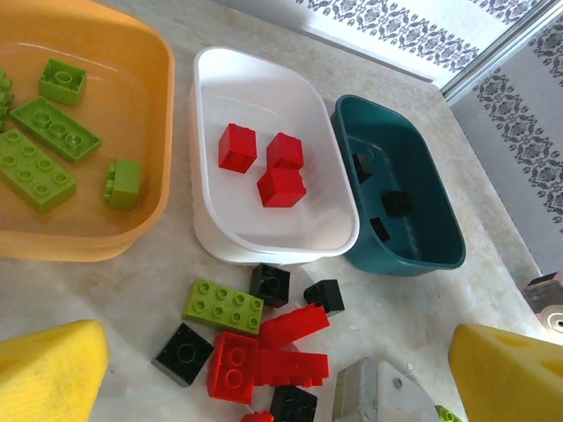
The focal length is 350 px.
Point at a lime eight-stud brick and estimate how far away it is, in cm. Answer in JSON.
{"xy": [214, 305], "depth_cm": 28.3}
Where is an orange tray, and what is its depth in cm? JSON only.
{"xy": [126, 105], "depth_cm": 35.2}
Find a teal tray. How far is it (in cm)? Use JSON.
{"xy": [425, 242], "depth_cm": 46.6}
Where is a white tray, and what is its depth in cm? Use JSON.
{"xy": [239, 88], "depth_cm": 42.2}
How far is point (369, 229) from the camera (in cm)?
35.1
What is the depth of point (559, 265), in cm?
66.4
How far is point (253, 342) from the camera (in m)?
0.282
